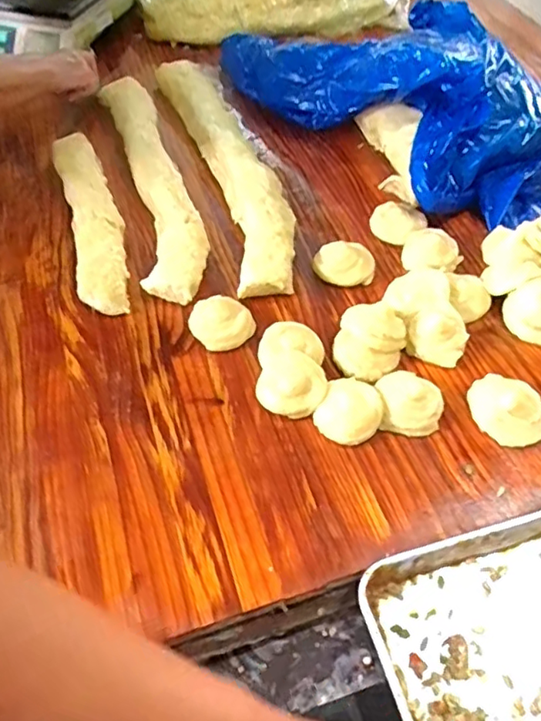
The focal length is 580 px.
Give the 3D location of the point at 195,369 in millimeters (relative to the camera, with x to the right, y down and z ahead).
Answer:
(-95, 11, 733)

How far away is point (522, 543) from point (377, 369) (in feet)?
0.82

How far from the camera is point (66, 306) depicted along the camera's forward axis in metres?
0.80

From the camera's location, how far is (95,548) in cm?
59.4

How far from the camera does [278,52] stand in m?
1.11

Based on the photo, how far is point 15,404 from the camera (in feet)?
2.34

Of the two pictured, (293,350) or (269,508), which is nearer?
(269,508)

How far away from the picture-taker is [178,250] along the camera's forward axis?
2.668 ft

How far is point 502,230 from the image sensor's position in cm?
84.3

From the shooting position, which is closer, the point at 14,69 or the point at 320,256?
the point at 320,256

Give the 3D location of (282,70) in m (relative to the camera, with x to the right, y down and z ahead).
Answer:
(0.023, -0.551, 1.100)

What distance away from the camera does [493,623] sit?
575 mm

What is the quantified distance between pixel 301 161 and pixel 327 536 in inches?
27.06

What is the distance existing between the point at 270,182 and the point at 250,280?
18.8cm

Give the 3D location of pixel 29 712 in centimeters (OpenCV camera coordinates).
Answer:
(-12.2, 17.8, 29.4)

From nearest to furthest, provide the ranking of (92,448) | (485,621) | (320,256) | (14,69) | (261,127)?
(485,621), (92,448), (320,256), (14,69), (261,127)

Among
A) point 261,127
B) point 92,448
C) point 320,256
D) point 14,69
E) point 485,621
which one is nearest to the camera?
point 485,621

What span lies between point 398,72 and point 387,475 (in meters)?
0.63

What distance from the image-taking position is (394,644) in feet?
1.84

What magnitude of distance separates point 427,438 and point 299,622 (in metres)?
0.24

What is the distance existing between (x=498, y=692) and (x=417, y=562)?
132 mm

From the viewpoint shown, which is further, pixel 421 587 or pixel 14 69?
pixel 14 69

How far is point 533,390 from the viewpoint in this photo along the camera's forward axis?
68.5 cm
